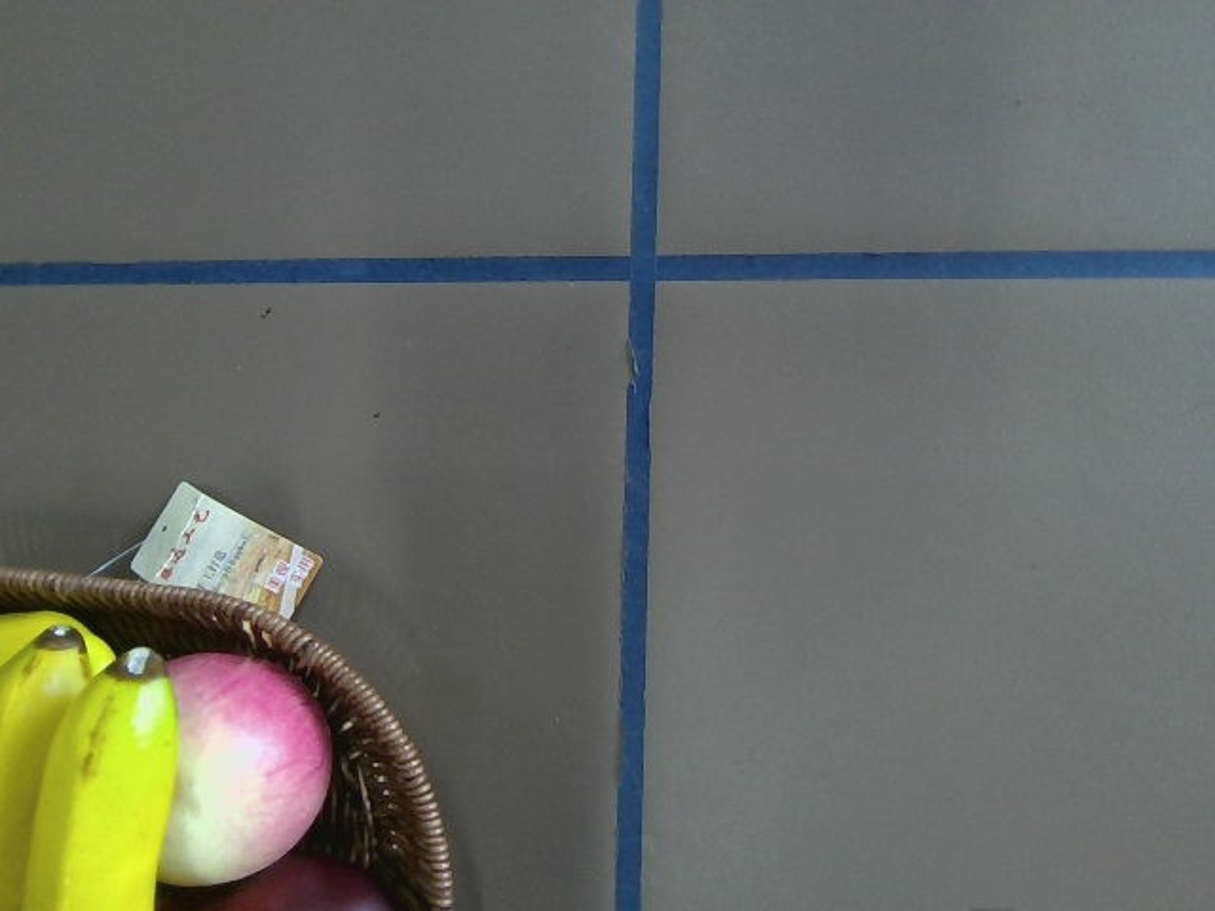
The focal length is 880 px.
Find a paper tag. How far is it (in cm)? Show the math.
Location: (200, 545)
Edge pixels: (155, 526), (295, 602)
Size in pixels = √((295 - 155)² + (602 - 526)²) = 159 px
Real size ≈ 7.0 cm
Depth = focal length × real size / size in pixels = 880 × 7.0 / 159 = 38.7 cm
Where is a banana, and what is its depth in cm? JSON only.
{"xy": [111, 760], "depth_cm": 26.0}
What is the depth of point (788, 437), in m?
0.34
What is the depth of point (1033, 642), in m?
0.33
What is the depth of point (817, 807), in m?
0.34
